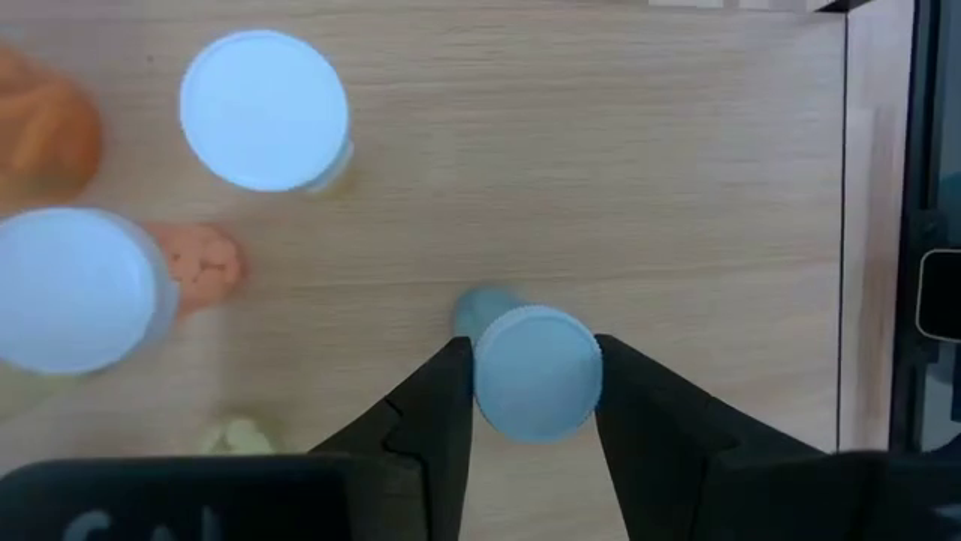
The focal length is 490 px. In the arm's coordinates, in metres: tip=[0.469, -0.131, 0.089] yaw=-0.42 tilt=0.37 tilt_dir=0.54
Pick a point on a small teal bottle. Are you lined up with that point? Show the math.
Small teal bottle: at (536, 373)
Going straight down, the gripper lands at: (529, 360)
Gap right in the image: about -0.004 m
Gap up in the image: about 0.002 m
Image right, in the arm's axes = (cos(yaw), sin(yaw)) = (cos(-0.42), sin(-0.42)) = (0.913, -0.408)
Image up, in the arm's axes = (-sin(yaw), cos(yaw)) = (0.408, 0.913)
Move = gap right * image right + gap up * image up = -0.004 * (0.913, -0.408) + 0.002 * (0.408, 0.913) = (-0.003, 0.003) m
New position = tip + move = (0.469, -0.131) + (-0.003, 0.003) = (0.466, -0.128) m
Distance to move = sqrt((-0.003)^2 + 0.003^2) = 0.004 m
Lined up (within 0.02 m)? 0.004 < 0.02, so yes
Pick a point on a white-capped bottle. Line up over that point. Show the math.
White-capped bottle: at (266, 111)
Going straight down, the gripper lands at: (529, 360)
Gap right in the image: about -0.050 m
Gap up in the image: about 0.047 m
Image right, in the arm's axes = (cos(yaw), sin(yaw)) = (cos(-0.42), sin(-0.42)) = (0.913, -0.408)
Image up, in the arm's axes = (-sin(yaw), cos(yaw)) = (0.408, 0.913)
Move = gap right * image right + gap up * image up = -0.050 * (0.913, -0.408) + 0.047 * (0.408, 0.913) = (-0.026, 0.063) m
New position = tip + move = (0.469, -0.131) + (-0.026, 0.063) = (0.443, -0.068) m
Distance to move = sqrt((-0.026)^2 + 0.063^2) = 0.068 m
Lined up already (within 0.02 m)? 0.068 >= 0.02, so no
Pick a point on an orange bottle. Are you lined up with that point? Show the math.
Orange bottle: at (83, 290)
Going straight down, the gripper lands at: (529, 360)
Gap right in the image: about -0.078 m
Gap up in the image: about 0.019 m
Image right, in the arm's axes = (cos(yaw), sin(yaw)) = (cos(-0.42), sin(-0.42)) = (0.913, -0.408)
Image up, in the arm's axes = (-sin(yaw), cos(yaw)) = (0.408, 0.913)
Move = gap right * image right + gap up * image up = -0.078 * (0.913, -0.408) + 0.019 * (0.408, 0.913) = (-0.063, 0.049) m
New position = tip + move = (0.469, -0.131) + (-0.063, 0.049) = (0.406, -0.082) m
Distance to move = sqrt((-0.063)^2 + 0.049^2) = 0.080 m
Lined up (within 0.02 m)? 0.080 >= 0.02, so no
